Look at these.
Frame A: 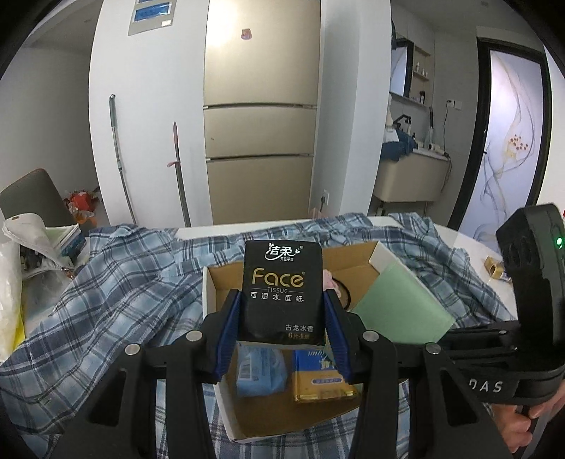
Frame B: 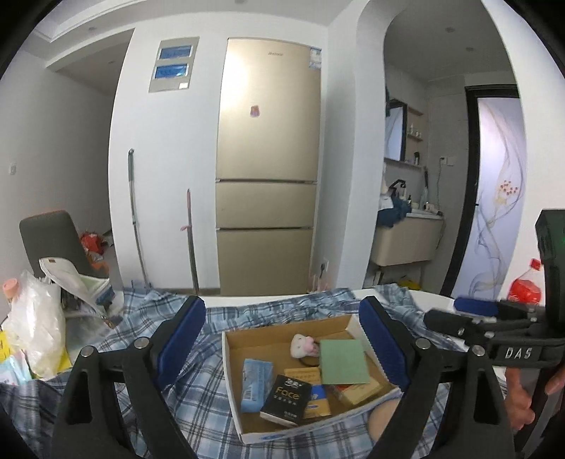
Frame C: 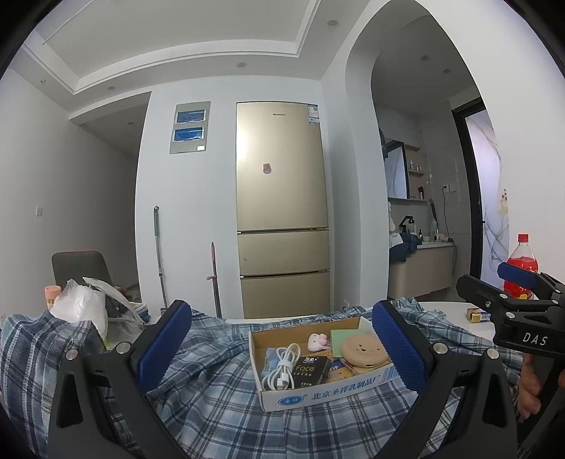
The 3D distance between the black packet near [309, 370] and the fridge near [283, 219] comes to 39 inches.
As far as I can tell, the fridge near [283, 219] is 47 inches from the camera.
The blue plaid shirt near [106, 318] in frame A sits 7 inches from the camera.
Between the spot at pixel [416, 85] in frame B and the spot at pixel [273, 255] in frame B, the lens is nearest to the spot at pixel [273, 255] in frame B.
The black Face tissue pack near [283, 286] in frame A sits 5 inches from the camera.
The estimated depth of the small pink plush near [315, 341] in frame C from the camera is 14 inches.
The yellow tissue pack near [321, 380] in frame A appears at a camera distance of 6 inches.
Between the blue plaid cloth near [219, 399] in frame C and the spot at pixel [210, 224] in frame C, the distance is 59 inches.
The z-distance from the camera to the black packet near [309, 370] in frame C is 10 inches.
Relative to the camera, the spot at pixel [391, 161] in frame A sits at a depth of 48 inches.
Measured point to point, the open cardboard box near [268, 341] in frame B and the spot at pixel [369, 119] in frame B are 53 inches apart.
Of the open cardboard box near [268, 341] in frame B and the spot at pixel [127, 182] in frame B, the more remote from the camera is the spot at pixel [127, 182] in frame B.
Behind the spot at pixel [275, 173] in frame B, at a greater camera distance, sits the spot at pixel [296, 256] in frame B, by 7 inches.
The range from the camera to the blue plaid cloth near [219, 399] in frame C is 9 inches.
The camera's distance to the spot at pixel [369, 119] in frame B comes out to 45 inches.
